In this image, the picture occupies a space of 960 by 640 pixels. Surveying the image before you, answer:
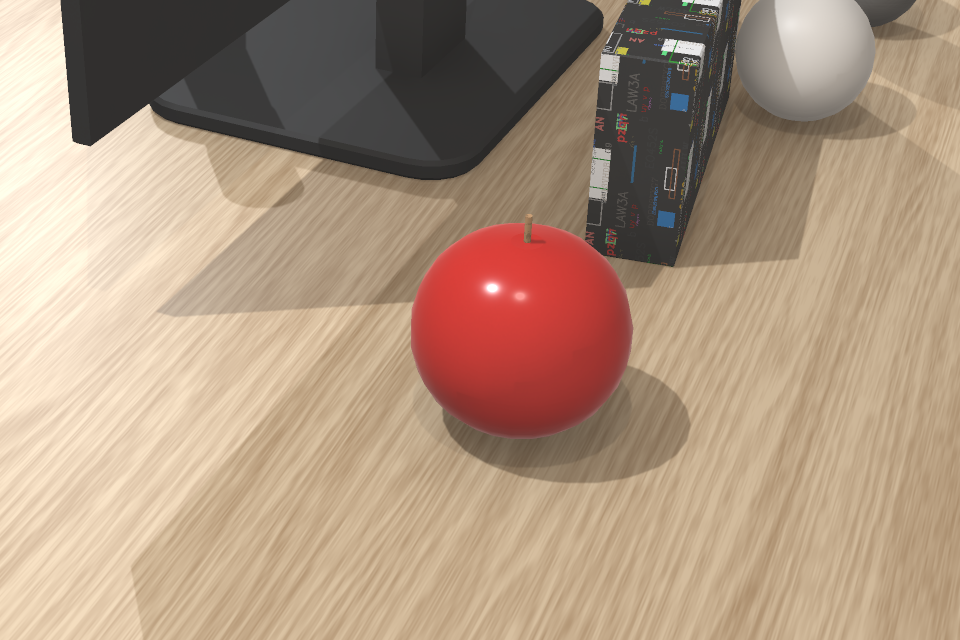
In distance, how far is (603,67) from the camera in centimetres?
71.7

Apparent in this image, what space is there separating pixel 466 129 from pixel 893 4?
0.876 ft

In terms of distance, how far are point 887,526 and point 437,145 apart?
0.300 m

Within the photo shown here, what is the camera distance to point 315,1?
0.957m

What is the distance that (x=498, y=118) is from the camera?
84.7 cm

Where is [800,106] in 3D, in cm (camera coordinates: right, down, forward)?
(15.2, -10.1, 85.4)

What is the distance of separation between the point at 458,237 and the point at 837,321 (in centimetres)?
16.4

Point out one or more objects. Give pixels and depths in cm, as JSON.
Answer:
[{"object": "ball", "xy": [805, 56], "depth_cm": 83.8}]

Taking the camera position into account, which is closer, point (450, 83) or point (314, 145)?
point (314, 145)

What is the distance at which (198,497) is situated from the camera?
612mm

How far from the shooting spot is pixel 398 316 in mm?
715

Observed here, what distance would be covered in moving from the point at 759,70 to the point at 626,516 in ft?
1.025

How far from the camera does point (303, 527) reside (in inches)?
23.67

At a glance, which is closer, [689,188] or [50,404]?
[50,404]

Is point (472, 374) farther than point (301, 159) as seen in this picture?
No

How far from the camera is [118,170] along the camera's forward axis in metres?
0.808

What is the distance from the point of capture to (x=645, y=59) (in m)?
0.711

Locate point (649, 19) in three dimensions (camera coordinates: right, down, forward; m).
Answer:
(0.070, -0.124, 0.744)
